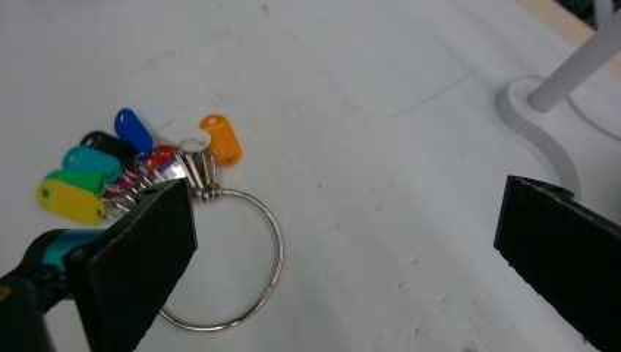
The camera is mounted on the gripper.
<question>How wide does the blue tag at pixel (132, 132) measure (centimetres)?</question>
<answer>1.6 cm.</answer>
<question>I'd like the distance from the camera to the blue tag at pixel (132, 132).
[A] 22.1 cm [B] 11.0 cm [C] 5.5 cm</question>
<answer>[A]</answer>
